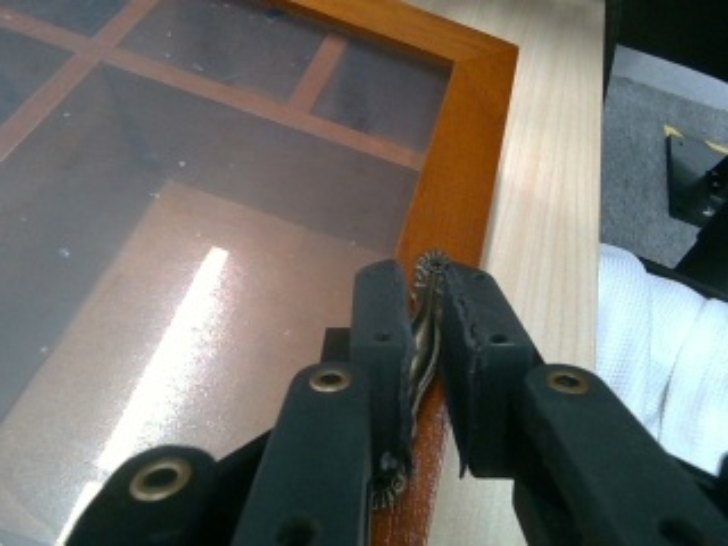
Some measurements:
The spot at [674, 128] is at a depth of 148.1 cm.
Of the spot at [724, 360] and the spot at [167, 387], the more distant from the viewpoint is the spot at [724, 360].
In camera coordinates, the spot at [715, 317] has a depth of 29.7 cm.
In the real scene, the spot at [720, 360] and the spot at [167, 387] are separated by 29.6 cm, point to point.
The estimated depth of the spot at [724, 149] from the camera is 145.9 cm.
